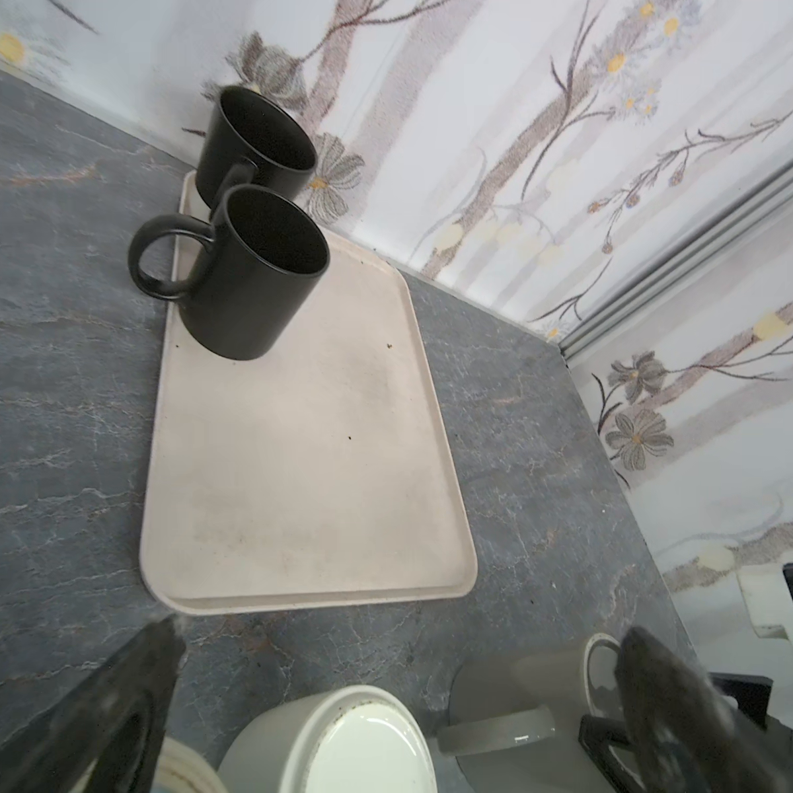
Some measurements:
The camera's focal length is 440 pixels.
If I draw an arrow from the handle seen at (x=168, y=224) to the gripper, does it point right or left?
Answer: right
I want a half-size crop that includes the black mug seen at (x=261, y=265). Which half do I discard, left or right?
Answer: right
